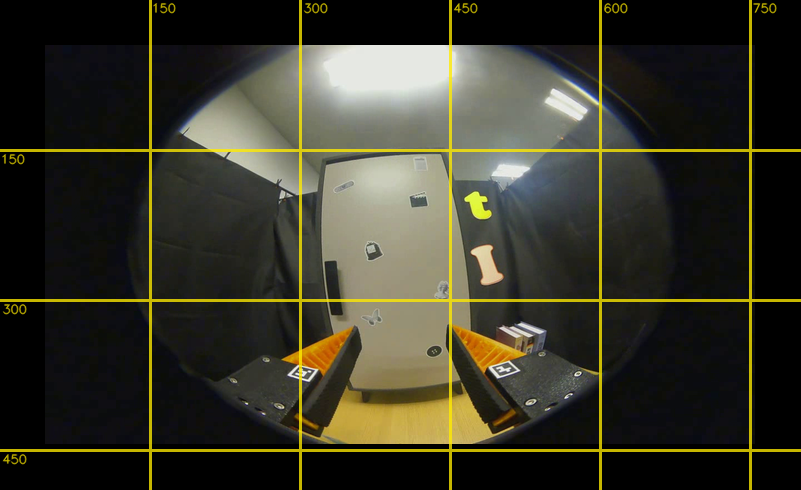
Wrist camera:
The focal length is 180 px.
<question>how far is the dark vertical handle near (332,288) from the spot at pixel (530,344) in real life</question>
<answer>~71.3 cm</answer>
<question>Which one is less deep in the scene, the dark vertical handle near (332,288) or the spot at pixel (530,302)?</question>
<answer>The dark vertical handle near (332,288), I think.</answer>
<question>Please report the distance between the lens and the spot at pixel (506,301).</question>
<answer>It's roughly 125.7 cm from the lens.</answer>
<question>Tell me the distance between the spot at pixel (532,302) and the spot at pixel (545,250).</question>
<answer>That's roughly 47.5 cm.</answer>
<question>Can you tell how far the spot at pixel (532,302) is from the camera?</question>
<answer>110.0 cm, roughly.</answer>
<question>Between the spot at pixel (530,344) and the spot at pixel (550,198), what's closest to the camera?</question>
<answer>The spot at pixel (530,344), by the look of it.</answer>
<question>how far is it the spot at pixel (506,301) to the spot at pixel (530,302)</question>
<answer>roughly 20.7 cm</answer>
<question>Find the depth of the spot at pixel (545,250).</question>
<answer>It's roughly 109.4 cm from the lens.</answer>
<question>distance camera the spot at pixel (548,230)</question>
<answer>The depth is 106.3 cm.</answer>
